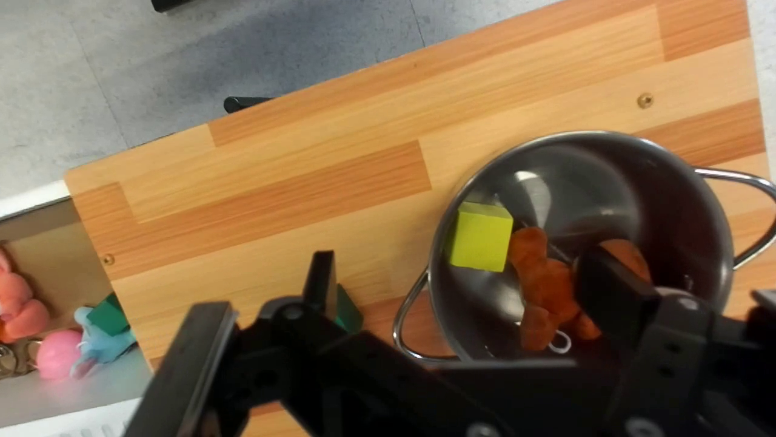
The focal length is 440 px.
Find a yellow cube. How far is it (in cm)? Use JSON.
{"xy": [478, 244], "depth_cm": 24.2}
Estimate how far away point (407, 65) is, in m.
0.251
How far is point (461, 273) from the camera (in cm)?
26.9
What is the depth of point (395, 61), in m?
0.251
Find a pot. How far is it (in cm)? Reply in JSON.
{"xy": [594, 186], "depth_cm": 25.0}
